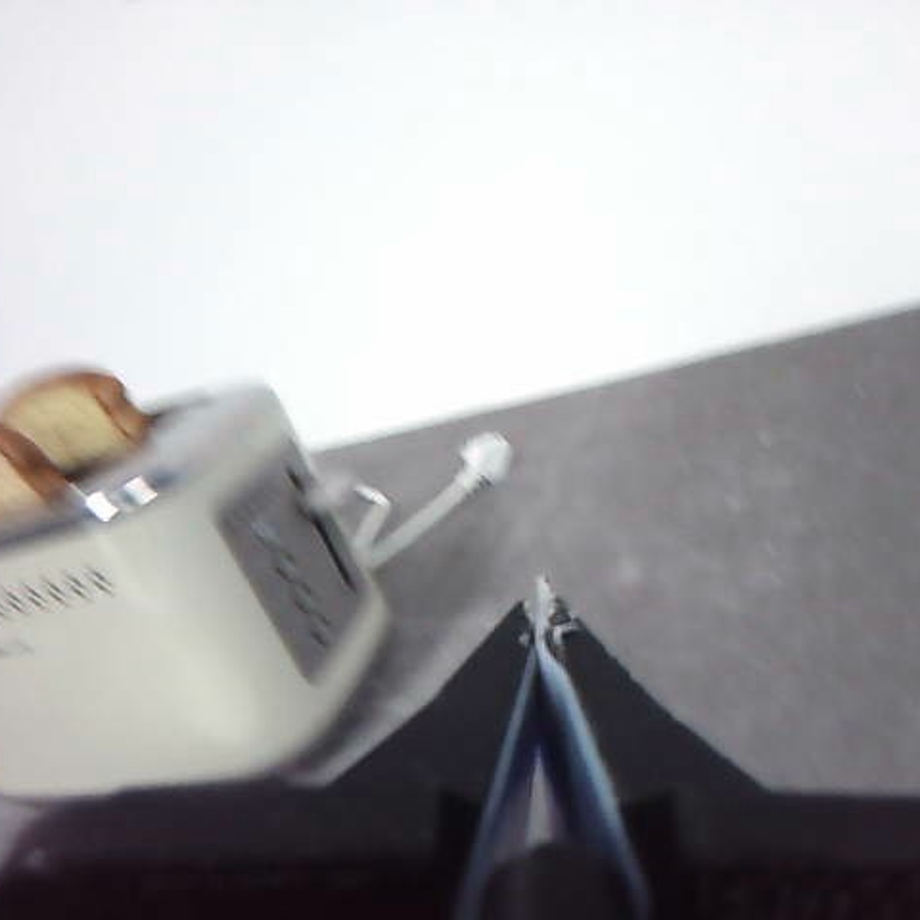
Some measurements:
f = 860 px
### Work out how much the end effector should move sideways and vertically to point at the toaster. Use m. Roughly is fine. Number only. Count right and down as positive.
[-0.18, +0.15]

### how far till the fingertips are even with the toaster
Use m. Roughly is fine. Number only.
0.24

